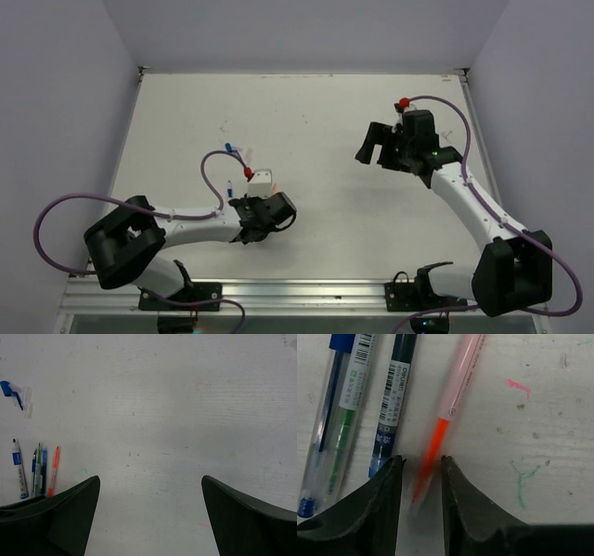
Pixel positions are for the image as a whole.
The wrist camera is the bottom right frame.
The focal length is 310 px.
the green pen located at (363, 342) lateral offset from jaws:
27 mm to the left
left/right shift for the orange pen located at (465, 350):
19 mm to the right
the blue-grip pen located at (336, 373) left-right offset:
41 mm to the left
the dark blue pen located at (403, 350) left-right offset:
10 mm to the left
